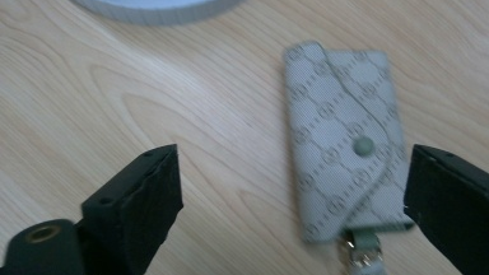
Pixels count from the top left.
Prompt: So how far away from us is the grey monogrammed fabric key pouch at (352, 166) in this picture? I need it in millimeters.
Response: 135 millimeters

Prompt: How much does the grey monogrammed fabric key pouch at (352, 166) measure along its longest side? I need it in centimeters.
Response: 9.6 centimeters

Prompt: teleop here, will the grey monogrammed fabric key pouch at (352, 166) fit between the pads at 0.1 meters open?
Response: yep

